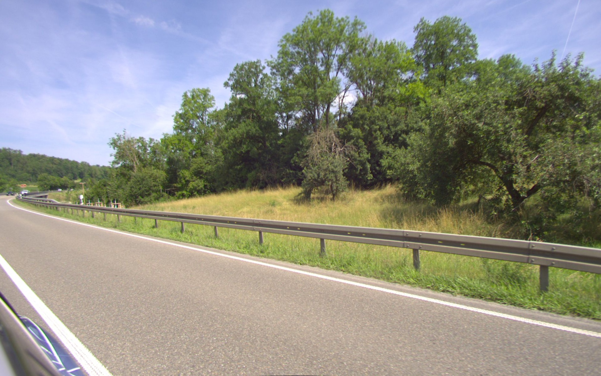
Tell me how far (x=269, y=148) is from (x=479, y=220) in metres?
39.3

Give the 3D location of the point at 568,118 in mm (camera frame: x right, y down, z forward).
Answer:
(10585, -2573, 12127)

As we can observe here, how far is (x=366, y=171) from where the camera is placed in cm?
3182

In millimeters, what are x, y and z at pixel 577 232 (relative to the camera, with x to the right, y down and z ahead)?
(10892, 1696, 12078)

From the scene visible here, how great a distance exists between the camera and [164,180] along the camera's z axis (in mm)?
68152

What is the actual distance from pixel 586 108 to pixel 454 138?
5.13 m

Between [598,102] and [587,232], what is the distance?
4894mm

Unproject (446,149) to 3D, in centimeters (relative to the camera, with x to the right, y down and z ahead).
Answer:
(752, -181, 1558)

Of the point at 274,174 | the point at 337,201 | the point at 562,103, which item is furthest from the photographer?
the point at 274,174

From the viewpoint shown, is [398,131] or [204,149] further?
[204,149]

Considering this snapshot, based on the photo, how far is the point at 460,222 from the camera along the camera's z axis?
42.7 feet

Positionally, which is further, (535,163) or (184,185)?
(184,185)

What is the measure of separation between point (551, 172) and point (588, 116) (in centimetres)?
360

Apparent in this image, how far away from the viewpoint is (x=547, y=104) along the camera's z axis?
12307 millimetres

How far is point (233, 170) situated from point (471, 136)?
42.6m

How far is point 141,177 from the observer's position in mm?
64596

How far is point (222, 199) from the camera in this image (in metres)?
46.1

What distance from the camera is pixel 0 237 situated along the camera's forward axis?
451 inches

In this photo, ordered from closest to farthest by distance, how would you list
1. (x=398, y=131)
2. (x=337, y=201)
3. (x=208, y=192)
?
1. (x=337, y=201)
2. (x=398, y=131)
3. (x=208, y=192)

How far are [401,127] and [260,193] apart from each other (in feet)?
72.4

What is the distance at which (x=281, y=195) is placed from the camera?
120 ft

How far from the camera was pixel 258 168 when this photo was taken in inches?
1863

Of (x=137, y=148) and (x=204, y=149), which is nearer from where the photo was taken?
(x=204, y=149)
